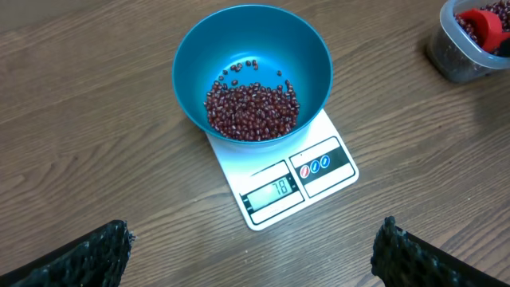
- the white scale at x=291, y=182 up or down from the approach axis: Down.
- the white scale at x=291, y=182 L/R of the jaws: Right.
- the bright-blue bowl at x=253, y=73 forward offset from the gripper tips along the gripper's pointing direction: 27.6 centimetres.
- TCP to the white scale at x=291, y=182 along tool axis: 19.2 centimetres.
